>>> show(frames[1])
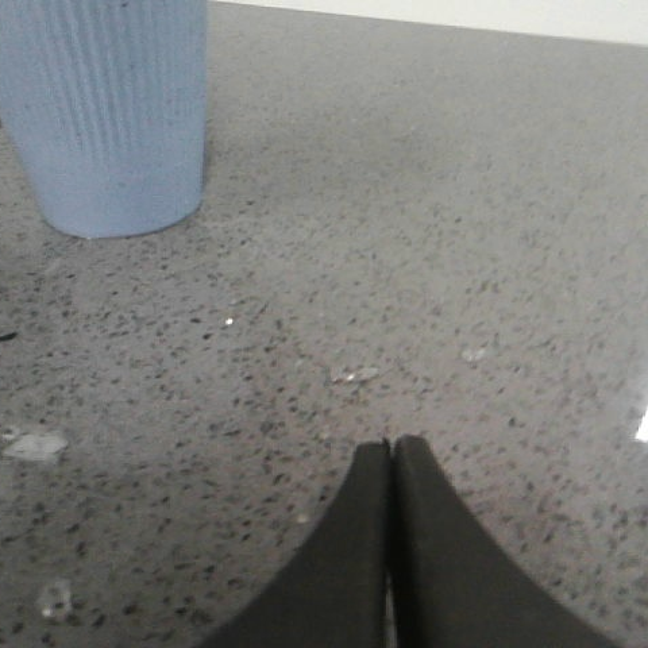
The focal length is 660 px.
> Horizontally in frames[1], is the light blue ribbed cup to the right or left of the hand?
left
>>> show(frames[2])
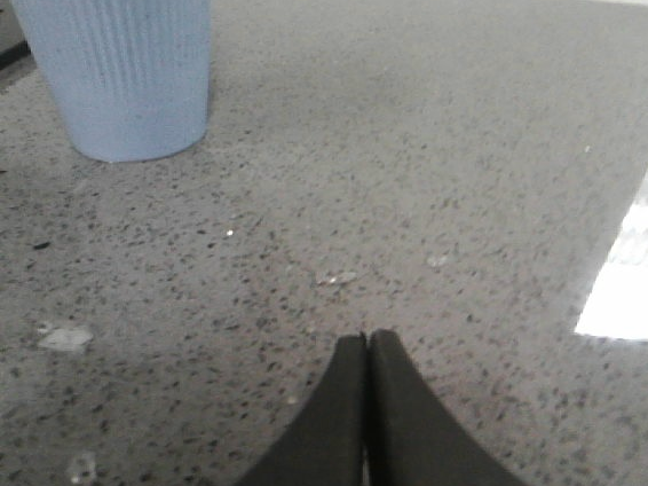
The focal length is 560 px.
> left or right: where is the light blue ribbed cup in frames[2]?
left
